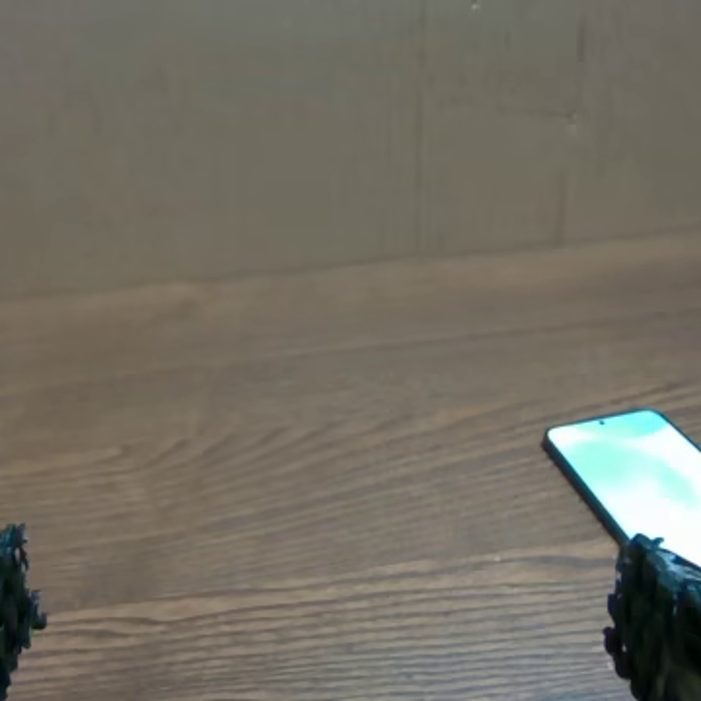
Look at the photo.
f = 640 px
The lateral shift required before the jaws line up with the phone at (649, 479) is 0.168 m right.
Along the gripper's pointing direction, the phone at (649, 479) lies ahead of the fingertips by 0.196 m.
